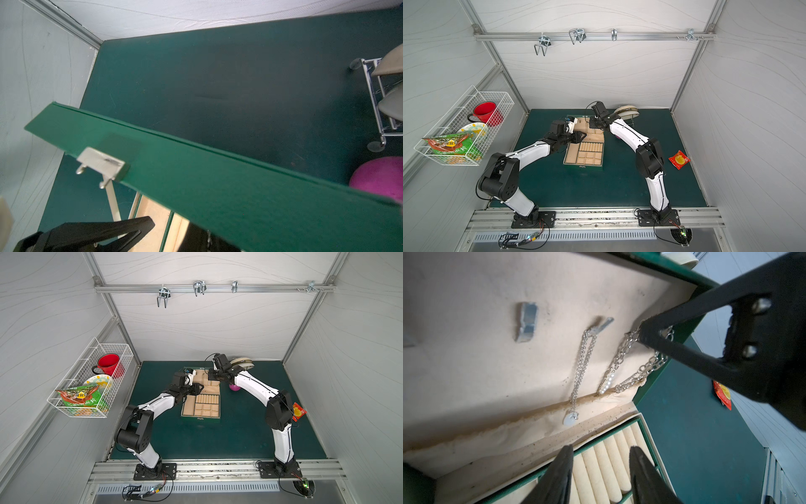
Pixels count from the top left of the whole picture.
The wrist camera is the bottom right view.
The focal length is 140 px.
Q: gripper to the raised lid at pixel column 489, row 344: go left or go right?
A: left
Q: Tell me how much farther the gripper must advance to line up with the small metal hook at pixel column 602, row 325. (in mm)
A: 38
